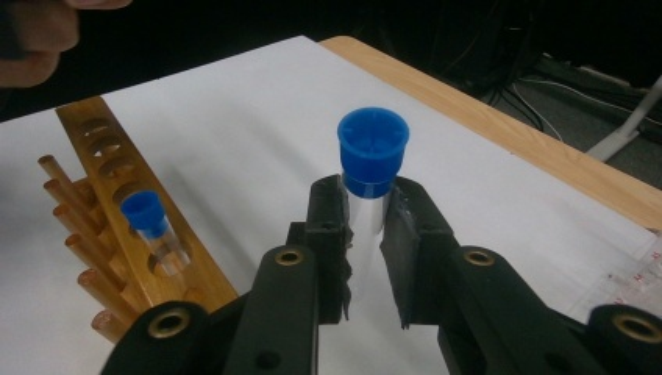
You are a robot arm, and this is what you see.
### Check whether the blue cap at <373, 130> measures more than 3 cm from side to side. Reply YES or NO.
NO

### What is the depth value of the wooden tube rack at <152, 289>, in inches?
I'd estimate 6.4 in.

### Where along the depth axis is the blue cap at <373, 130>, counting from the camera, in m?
0.067 m from the camera.

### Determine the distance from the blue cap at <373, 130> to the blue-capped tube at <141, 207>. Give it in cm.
They're about 12.9 cm apart.

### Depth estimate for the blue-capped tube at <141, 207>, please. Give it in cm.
That's 15.3 cm.

